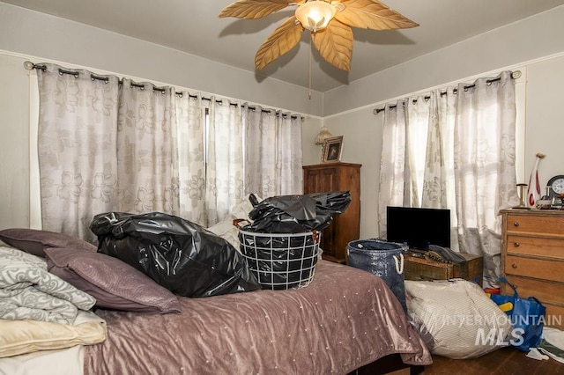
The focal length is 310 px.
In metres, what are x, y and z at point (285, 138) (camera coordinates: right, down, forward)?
(0.04, -0.69, 4.36)

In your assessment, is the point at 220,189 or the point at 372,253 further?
the point at 220,189

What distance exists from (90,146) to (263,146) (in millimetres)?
1998

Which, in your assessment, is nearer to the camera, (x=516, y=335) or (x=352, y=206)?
(x=516, y=335)

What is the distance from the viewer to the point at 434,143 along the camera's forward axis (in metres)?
3.41

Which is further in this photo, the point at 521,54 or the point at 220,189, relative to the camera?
the point at 220,189

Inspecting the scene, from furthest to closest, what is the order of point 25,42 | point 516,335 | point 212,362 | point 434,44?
point 434,44, point 25,42, point 516,335, point 212,362

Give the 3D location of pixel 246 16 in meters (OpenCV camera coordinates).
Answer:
(-0.23, -1.11, 1.99)

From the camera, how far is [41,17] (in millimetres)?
2842

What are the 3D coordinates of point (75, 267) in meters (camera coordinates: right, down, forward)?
(-0.71, 0.27, 1.05)

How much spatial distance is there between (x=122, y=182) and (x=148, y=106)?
856 millimetres

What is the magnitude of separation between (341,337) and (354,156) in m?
3.34

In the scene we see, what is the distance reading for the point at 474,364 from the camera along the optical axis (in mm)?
2076

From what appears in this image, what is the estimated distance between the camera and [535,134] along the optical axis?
2771 mm

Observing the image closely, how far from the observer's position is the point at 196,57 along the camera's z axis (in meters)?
3.71

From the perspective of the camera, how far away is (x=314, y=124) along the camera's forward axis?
484 cm

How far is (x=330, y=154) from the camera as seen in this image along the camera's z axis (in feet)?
14.9

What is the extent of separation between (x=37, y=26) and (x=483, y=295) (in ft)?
14.7

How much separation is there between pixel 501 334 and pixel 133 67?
4083mm

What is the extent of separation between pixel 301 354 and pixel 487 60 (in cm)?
334

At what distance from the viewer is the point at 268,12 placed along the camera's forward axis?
6.51ft

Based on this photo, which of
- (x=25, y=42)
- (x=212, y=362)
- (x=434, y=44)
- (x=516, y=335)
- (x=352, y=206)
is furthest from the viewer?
(x=352, y=206)

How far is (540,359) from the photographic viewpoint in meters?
2.12
